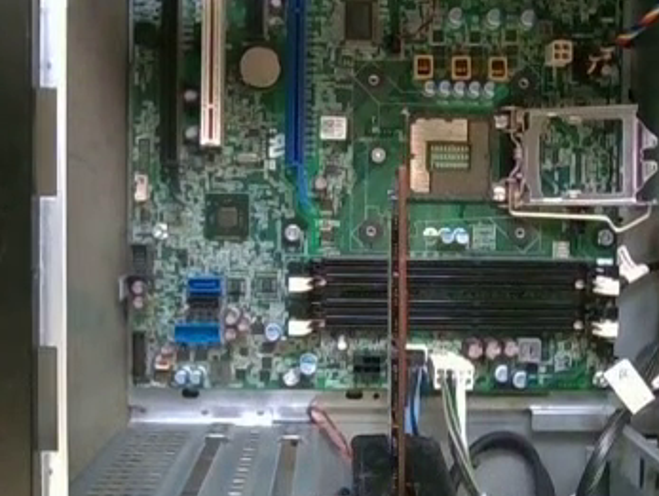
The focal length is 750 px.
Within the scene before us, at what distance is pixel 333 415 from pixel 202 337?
0.256 ft

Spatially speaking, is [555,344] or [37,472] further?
[555,344]

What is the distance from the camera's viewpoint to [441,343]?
0.376 metres

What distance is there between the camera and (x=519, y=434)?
1.280 feet

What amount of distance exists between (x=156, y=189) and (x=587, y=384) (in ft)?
0.782

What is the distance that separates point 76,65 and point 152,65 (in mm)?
66

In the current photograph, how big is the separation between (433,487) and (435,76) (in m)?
0.267

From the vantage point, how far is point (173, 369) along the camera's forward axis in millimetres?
379

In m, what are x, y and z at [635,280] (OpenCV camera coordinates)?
(0.155, 0.016, 0.378)

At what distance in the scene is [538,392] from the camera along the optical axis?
389 mm

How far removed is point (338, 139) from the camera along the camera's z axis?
0.371m

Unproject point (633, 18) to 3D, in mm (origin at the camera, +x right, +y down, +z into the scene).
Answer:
(152, -115, 369)

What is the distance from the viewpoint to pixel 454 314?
37.2 centimetres

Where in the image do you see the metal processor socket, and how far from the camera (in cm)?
(572, 152), 37.1 cm

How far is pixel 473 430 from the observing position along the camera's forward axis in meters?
0.393

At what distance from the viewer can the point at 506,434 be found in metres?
0.389

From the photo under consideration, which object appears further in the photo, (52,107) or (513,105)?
(513,105)

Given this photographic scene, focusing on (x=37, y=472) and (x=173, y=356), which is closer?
(x=37, y=472)
